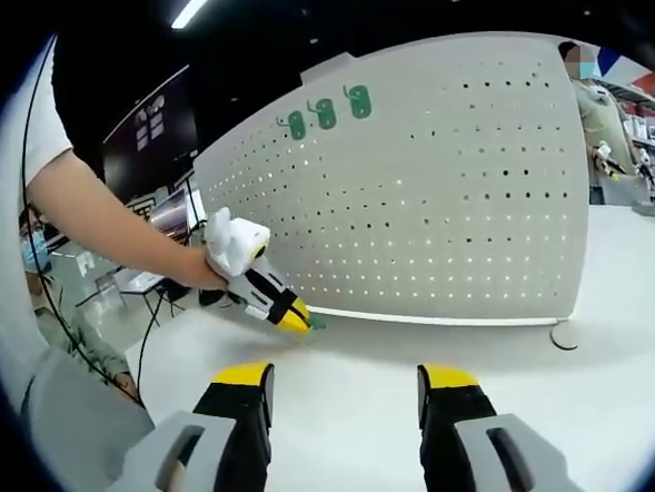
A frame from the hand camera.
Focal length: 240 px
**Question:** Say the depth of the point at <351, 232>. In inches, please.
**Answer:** It's about 12.9 inches away.

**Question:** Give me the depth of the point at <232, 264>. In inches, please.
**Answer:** The point at <232, 264> sits about 10.6 inches away.

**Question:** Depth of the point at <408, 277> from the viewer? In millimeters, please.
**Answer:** 307 millimeters from the camera.

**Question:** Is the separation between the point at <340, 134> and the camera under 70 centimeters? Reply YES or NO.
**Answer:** YES

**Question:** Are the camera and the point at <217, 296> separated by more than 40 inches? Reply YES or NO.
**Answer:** NO

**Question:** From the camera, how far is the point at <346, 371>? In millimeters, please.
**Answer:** I'd say 267 millimeters.

